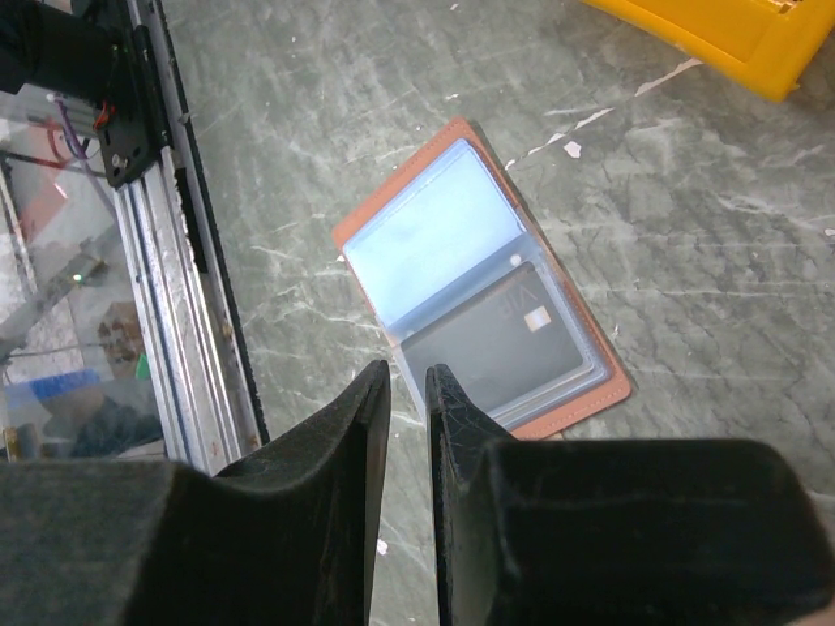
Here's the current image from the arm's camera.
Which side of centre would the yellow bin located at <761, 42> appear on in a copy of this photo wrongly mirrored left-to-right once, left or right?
left
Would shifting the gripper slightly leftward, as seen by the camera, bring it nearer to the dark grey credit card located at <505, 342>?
no
